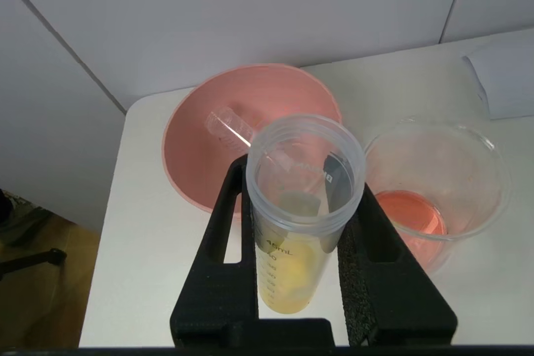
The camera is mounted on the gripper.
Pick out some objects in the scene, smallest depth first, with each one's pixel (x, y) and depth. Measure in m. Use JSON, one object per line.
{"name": "clear plastic cup", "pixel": [440, 185], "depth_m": 0.242}
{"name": "clear plastic cup", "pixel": [222, 122], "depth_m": 0.301}
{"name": "pink bowl", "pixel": [196, 162], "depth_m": 0.303}

